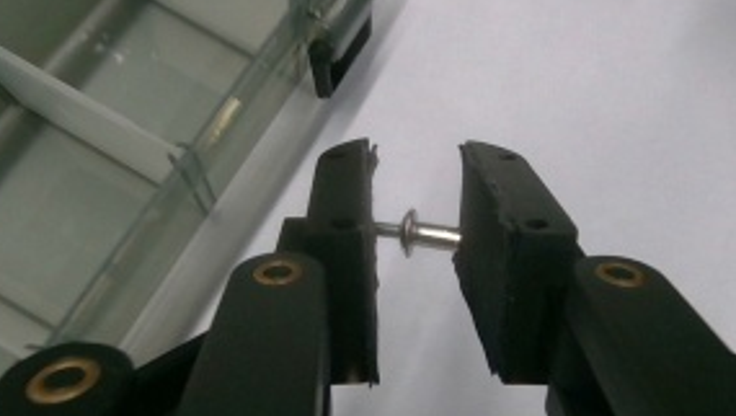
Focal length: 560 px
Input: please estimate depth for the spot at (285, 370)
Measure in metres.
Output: I'd say 0.060m.
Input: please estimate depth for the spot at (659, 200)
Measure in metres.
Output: I'd say 0.180m.
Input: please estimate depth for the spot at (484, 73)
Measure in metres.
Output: I'd say 0.186m.
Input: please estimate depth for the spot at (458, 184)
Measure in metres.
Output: I'd say 0.173m.
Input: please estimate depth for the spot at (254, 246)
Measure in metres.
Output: I'd say 0.159m.
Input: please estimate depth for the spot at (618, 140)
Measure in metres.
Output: I'd say 0.185m.
